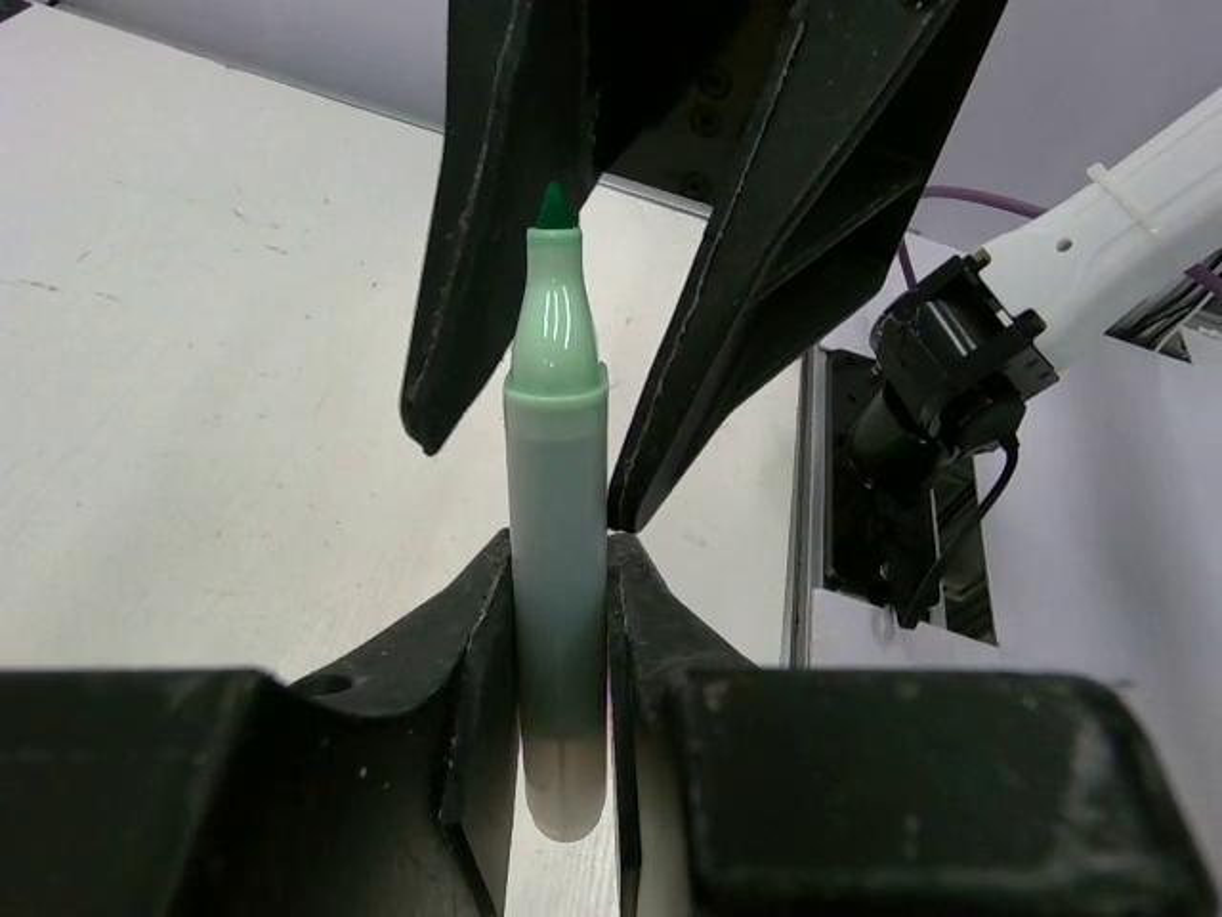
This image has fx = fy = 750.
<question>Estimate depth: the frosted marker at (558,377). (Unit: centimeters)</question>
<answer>Roughly 9.7 centimeters from the viewpoint.</answer>
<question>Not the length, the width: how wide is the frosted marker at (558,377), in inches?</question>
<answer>The frosted marker at (558,377): about 0.5 inches.</answer>
